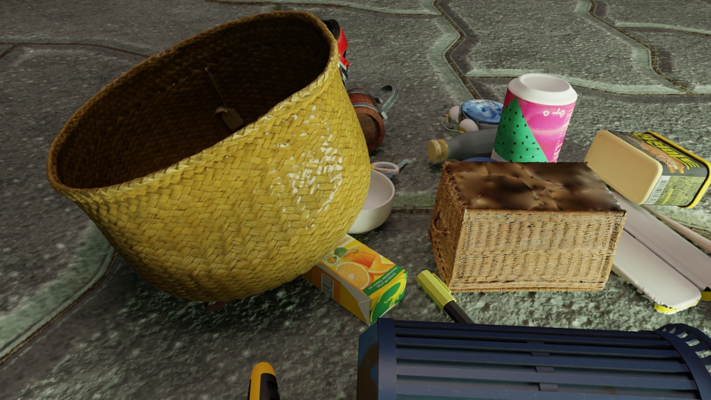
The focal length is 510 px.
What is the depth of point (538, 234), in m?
0.536
